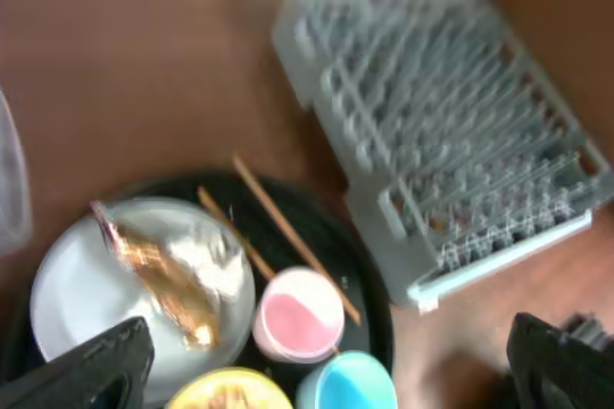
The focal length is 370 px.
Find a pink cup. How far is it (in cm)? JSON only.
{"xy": [300, 312], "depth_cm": 34.7}
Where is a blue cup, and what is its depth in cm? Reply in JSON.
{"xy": [348, 384], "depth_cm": 35.2}
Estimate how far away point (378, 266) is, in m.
0.482
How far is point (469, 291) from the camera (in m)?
0.542
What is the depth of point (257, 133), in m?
0.516
